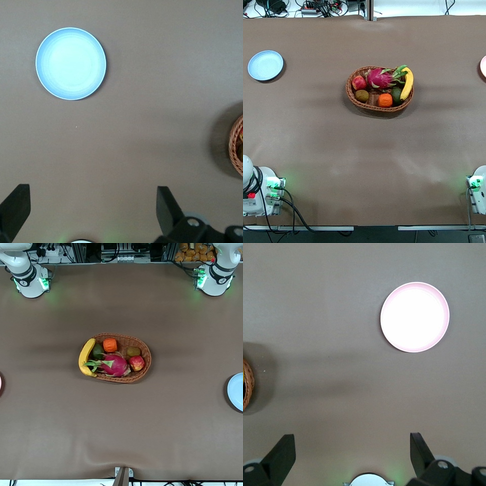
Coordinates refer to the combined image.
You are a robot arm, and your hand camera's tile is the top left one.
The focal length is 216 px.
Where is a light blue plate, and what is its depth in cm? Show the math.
Pixel: (71, 63)
Endpoints: (71, 27), (71, 100)
Size in pixels = 100 - 27 = 73 px
Physical size ~ 20.3 cm
Distance = focal length * physical size / size in pixels = 216 * 20.3 / 73 = 60.1 cm
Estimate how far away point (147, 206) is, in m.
0.692
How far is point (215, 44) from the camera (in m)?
0.608
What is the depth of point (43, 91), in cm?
64.1
